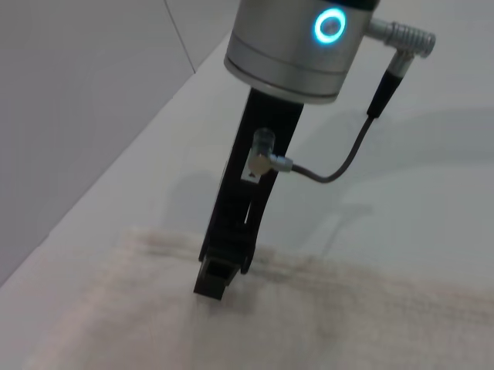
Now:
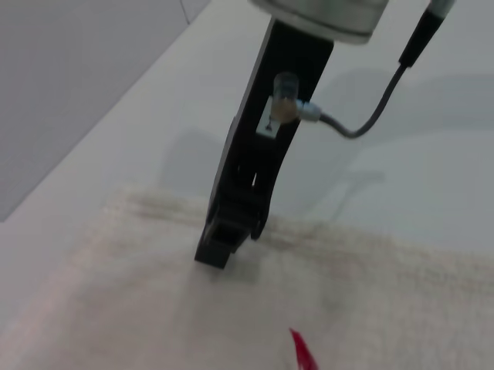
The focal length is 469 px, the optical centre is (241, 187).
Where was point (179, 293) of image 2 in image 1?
[182, 326]
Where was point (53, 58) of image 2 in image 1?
[68, 110]
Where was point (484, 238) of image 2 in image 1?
[466, 267]
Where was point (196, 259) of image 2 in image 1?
[195, 291]
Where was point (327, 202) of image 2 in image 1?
[321, 236]
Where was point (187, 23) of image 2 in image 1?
[193, 71]
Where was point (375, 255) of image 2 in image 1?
[365, 286]
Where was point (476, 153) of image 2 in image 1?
[459, 186]
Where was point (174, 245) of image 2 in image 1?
[178, 280]
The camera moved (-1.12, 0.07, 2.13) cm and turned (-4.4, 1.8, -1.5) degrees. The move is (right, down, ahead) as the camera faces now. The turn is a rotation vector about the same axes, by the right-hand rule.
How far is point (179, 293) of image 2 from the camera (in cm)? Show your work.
Match in image 1: (182, 326)
Lens distortion: small
Corrected for the turn = (182, 326) rotated by (4.4, -1.8, 1.5) degrees = (165, 286)
Shift in x = 165 - 179 = -14 px
Pixels from centre = 165 - 241 = -76 px
Depth = (focal length × move right - pixels from centre × move ahead) / shift = (469 × (-1.12) - (-76) × 2.13) / (-14) = (-525.28 - (-161.88)) / (-14) = -363.4 / (-14) = 26.0 cm
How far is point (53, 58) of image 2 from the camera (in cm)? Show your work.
Match in image 1: (68, 110)
Lens distortion: small
Corrected for the turn = (68, 110) rotated by (4.4, -1.8, 1.5) degrees = (51, 66)
Shift in y = 66 - 58 = 8 px, too small to triangulate
Depth by eye ≈ 36.6 cm
